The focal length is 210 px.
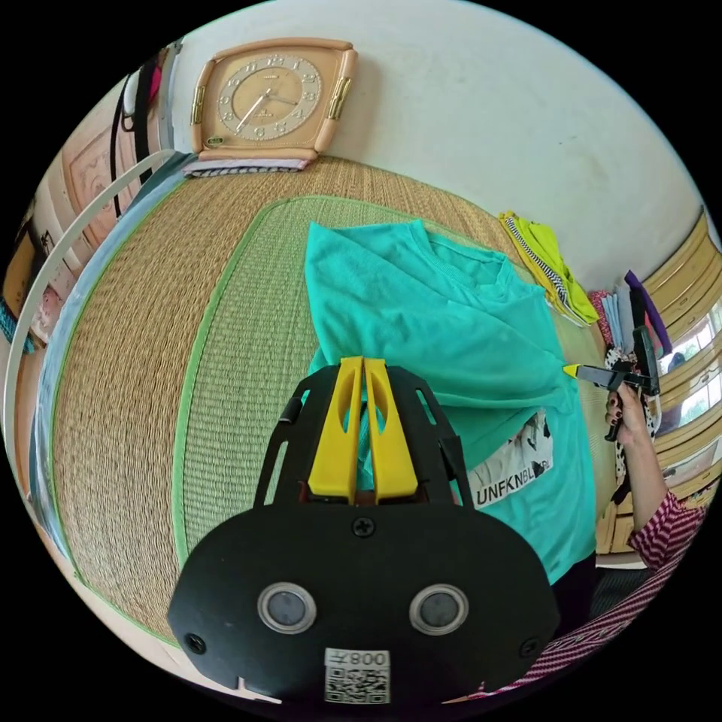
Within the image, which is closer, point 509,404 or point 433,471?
point 433,471

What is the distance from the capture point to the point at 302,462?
67mm

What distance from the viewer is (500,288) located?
0.345 meters

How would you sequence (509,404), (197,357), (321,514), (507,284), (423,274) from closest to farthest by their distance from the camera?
(321,514)
(197,357)
(509,404)
(423,274)
(507,284)

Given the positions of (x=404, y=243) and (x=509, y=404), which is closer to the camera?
(x=509, y=404)

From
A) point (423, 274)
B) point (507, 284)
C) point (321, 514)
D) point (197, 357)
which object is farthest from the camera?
point (507, 284)

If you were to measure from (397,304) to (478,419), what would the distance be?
0.174m

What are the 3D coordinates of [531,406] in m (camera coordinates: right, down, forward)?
(0.257, 0.060, 0.261)

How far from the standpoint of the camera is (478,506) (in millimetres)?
196

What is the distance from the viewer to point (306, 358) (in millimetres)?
210

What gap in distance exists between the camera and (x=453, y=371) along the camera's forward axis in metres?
0.237

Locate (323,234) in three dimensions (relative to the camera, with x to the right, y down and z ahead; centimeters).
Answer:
(-5.5, -18.3, 25.4)

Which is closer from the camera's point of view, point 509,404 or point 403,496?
point 403,496

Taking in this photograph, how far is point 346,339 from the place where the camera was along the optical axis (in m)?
0.215

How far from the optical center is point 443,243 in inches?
13.73

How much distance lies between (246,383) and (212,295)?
0.119m

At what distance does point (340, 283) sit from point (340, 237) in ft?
0.274

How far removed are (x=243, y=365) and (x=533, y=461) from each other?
41.1 cm

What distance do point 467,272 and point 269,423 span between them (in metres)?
0.388

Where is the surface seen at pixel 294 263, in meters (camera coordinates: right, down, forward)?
(-0.091, -0.135, 0.247)

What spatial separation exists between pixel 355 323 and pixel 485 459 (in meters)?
0.228

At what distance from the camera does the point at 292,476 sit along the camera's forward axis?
0.206 feet

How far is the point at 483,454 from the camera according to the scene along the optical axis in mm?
220
